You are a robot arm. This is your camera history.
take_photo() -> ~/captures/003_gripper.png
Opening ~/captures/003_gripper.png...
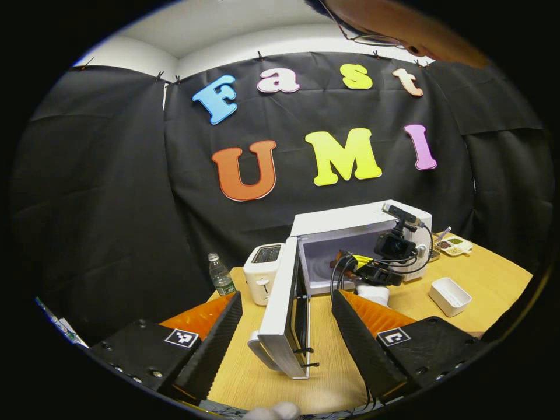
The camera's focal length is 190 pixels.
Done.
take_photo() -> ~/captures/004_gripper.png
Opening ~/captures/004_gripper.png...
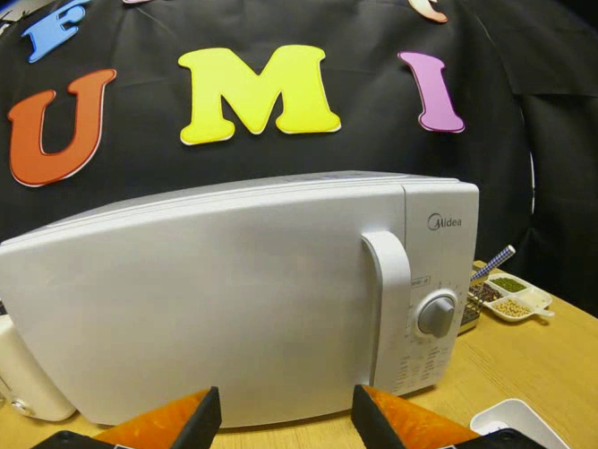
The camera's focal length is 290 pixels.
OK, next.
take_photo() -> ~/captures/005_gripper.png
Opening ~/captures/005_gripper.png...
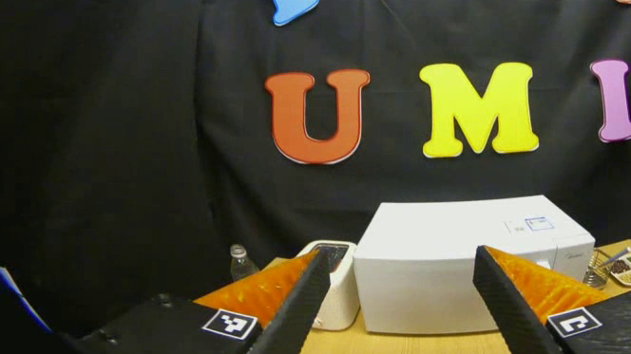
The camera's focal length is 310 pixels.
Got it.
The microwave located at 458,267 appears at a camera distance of 16.0 in.
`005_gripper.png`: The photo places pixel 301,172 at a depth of 34.6 in.
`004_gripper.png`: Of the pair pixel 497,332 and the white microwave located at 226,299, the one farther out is pixel 497,332.
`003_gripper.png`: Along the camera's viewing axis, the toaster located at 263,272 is 18.7 in out.
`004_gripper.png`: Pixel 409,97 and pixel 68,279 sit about 30.3 in from each other.
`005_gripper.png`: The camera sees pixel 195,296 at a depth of 35.8 in.
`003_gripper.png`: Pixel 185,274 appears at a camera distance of 31.0 in.
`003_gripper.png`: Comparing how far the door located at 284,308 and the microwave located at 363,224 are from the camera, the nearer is the door.
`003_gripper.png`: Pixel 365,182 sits 32.1 in from the camera.
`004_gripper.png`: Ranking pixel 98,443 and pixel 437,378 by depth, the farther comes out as pixel 437,378.
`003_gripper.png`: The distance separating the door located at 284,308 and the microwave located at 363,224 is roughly 13.0 in.
